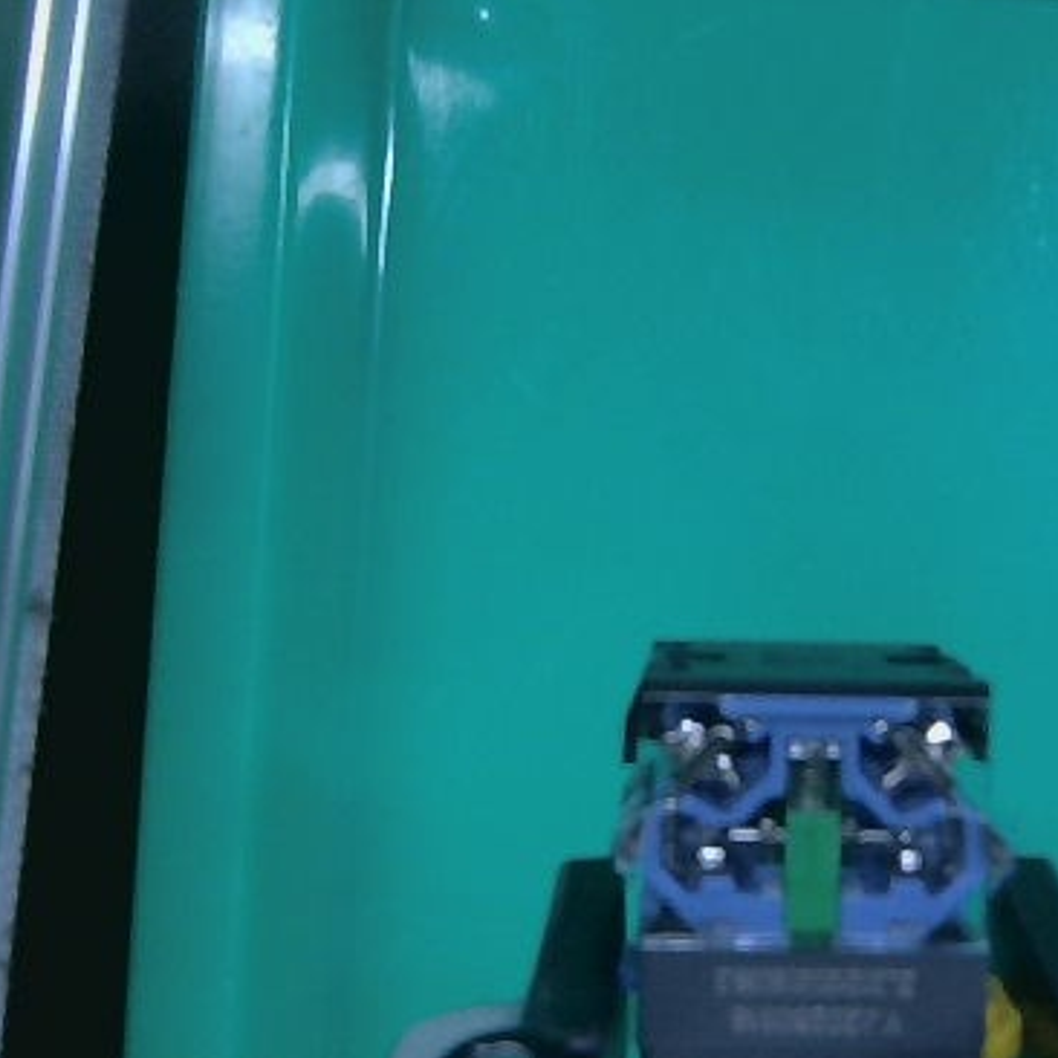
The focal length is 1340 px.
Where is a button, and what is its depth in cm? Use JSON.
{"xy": [805, 886], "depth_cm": 13.2}
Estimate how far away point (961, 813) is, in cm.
13.7
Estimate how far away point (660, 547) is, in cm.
21.9
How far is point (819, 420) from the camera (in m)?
0.225
